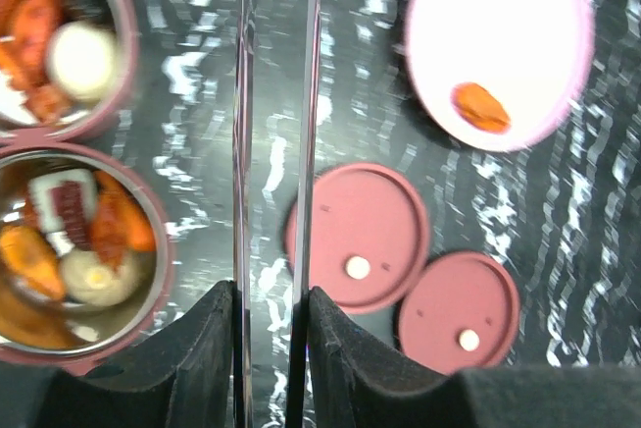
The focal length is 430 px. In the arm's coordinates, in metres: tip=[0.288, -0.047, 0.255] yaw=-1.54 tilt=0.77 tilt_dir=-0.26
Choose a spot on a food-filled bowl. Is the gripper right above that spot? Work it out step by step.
Food-filled bowl: at (45, 255)
Where the gripper would land: (200, 220)
Gap right in the image ~ -0.122 m
Gap up in the image ~ -0.022 m
Image right, in the arm's axes = (cos(yaw), sin(yaw)) = (cos(-1.54), sin(-1.54)) = (0.031, -1.000)
Image up, in the arm's axes = (-sin(yaw), cos(yaw)) = (1.000, 0.031)
Move = gap right * image right + gap up * image up = -0.122 * (0.031, -1.000) + (-0.022) * (1.000, 0.031) = (-0.026, 0.121) m
Target = tip + move = (0.288, -0.047) + (-0.026, 0.121) = (0.262, 0.074) m
Length of the move = sqrt((-0.026)**2 + 0.121**2) = 0.124 m
Lined up (within 0.02 m)? 0.124 >= 0.02, so no
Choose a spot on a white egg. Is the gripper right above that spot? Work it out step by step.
White egg: at (82, 51)
Where the gripper would land: (200, 220)
Gap right in the image ~ -0.081 m
Gap up in the image ~ 0.123 m
Image right, in the arm's axes = (cos(yaw), sin(yaw)) = (cos(-1.54), sin(-1.54)) = (0.031, -1.000)
Image up, in the arm's axes = (-sin(yaw), cos(yaw)) = (1.000, 0.031)
Move = gap right * image right + gap up * image up = -0.081 * (0.031, -1.000) + 0.123 * (1.000, 0.031) = (0.120, 0.085) m
Target = tip + move = (0.288, -0.047) + (0.120, 0.085) = (0.408, 0.038) m
Length of the move = sqrt(0.120**2 + 0.085**2) = 0.147 m
Lined up (within 0.02 m)? 0.147 >= 0.02, so no
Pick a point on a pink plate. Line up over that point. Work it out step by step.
Pink plate: at (513, 46)
Where the gripper would land: (200, 220)
Gap right in the image ~ 0.309 m
Gap up in the image ~ 0.167 m
Image right, in the arm's axes = (cos(yaw), sin(yaw)) = (cos(-1.54), sin(-1.54)) = (0.031, -1.000)
Image up, in the arm's axes = (-sin(yaw), cos(yaw)) = (1.000, 0.031)
Move = gap right * image right + gap up * image up = 0.309 * (0.031, -1.000) + 0.167 * (1.000, 0.031) = (0.177, -0.304) m
Target = tip + move = (0.288, -0.047) + (0.177, -0.304) = (0.465, -0.351) m
Length of the move = sqrt(0.177**2 + (-0.304)**2) = 0.352 m
Lined up before moving (within 0.02 m)? 0.352 >= 0.02, so no
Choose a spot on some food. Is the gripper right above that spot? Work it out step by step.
Food: at (480, 110)
Where the gripper would land: (200, 220)
Gap right in the image ~ 0.268 m
Gap up in the image ~ 0.102 m
Image right, in the arm's axes = (cos(yaw), sin(yaw)) = (cos(-1.54), sin(-1.54)) = (0.031, -1.000)
Image up, in the arm's axes = (-sin(yaw), cos(yaw)) = (1.000, 0.031)
Move = gap right * image right + gap up * image up = 0.268 * (0.031, -1.000) + 0.102 * (1.000, 0.031) = (0.110, -0.265) m
Target = tip + move = (0.288, -0.047) + (0.110, -0.265) = (0.398, -0.312) m
Length of the move = sqrt(0.110**2 + (-0.265)**2) = 0.287 m
Lined up (within 0.02 m)? 0.287 >= 0.02, so no
